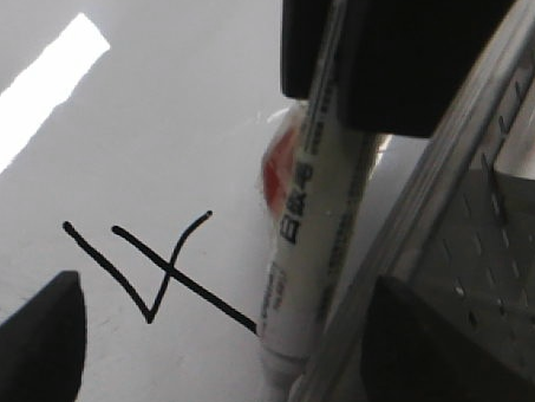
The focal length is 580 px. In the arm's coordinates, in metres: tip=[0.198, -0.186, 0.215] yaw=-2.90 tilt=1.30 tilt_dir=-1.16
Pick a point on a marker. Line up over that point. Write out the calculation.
Marker: at (334, 157)
Going straight down, the gripper lands at: (285, 384)
Error right in the picture ≈ 0.031 m
Error up in the picture ≈ 0.020 m
Picture right, in the arm's axes = (cos(yaw), sin(yaw)) = (cos(-2.90), sin(-2.90)) = (-0.971, -0.239)
Picture up, in the arm's axes = (-sin(yaw), cos(yaw)) = (0.239, -0.971)
Move = error right × picture right + error up × picture up = 0.031 × (-0.971, -0.239) + 0.020 × (0.239, -0.971) = (-0.025, -0.027) m
Goal = tip + move = (0.198, -0.186) + (-0.025, -0.027) = (0.173, -0.213) m
Distance to move = √((-0.025)² + (-0.027)²) = 0.037 m
Lined up to begin with (within 0.02 m)? 0.037 ≥ 0.02, so no
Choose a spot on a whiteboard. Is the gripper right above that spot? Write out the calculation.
Whiteboard: at (64, 53)
Going straight down, the gripper lands at: (285, 384)
Error right in the picture ≈ -0.076 m
Error up in the picture ≈ 0.156 m
Picture right, in the arm's axes = (cos(yaw), sin(yaw)) = (cos(-2.90), sin(-2.90)) = (-0.971, -0.239)
Picture up, in the arm's axes = (-sin(yaw), cos(yaw)) = (0.239, -0.971)
Move = error right × picture right + error up × picture up = -0.076 × (-0.971, -0.239) + 0.156 × (0.239, -0.971) = (0.111, -0.133) m
Goal = tip + move = (0.198, -0.186) + (0.111, -0.133) = (0.309, -0.319) m
Distance to move = √(0.111² + (-0.133)²) = 0.173 m
Lined up (within 0.02 m)? 0.173 ≥ 0.02, so no
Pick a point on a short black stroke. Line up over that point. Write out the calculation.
Short black stroke: at (169, 266)
Going straight down, the gripper lands at: (285, 384)
Error right in the picture ≈ -0.055 m
Error up in the picture ≈ 0.076 m
Picture right, in the arm's axes = (cos(yaw), sin(yaw)) = (cos(-2.90), sin(-2.90)) = (-0.971, -0.239)
Picture up, in the arm's axes = (-sin(yaw), cos(yaw)) = (0.239, -0.971)
Move = error right × picture right + error up × picture up = -0.055 × (-0.971, -0.239) + 0.076 × (0.239, -0.971) = (0.072, -0.061) m
Goal = tip + move = (0.198, -0.186) + (0.072, -0.061) = (0.270, -0.247) m
Distance to move = √(0.072² + (-0.061)²) = 0.094 m
Lined up to begin with (within 0.02 m)? 0.094 ≥ 0.02, so no
